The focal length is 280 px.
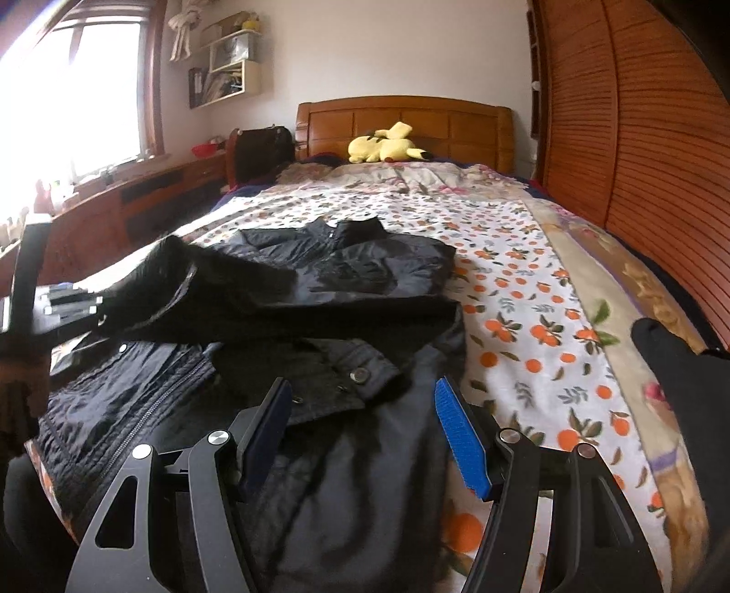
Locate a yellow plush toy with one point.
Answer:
[388, 146]

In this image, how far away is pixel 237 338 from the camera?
25.3 cm

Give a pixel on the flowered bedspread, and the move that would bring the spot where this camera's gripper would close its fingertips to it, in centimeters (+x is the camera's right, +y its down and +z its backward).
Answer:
(524, 292), offset (25.1, -6.6, -26.2)

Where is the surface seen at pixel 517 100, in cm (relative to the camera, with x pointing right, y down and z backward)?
(105.0, -145.1, -130.2)

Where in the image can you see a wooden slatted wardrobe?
[629,136]

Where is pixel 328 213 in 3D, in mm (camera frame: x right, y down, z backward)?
(-108, -289, -792)

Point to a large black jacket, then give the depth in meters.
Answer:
(346,283), 0.380 meters

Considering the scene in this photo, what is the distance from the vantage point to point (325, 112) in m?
1.590

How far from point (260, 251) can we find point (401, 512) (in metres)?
0.530

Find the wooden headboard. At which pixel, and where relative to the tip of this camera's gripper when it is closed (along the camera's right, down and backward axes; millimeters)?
(403, 115), offset (250, -1317, -1375)

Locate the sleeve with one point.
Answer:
(191,278)

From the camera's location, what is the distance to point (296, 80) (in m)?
1.514

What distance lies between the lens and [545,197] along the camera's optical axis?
104.2cm

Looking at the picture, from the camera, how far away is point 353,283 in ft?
1.266

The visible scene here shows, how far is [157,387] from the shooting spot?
230mm

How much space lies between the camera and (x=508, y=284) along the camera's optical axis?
411mm

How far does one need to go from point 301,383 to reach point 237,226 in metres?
0.657

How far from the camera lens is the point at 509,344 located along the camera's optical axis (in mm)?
301

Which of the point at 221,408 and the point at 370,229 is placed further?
the point at 370,229

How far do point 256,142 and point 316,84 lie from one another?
0.824m

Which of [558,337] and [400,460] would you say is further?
[558,337]

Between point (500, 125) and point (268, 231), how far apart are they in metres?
1.724

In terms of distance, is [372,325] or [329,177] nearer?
[372,325]
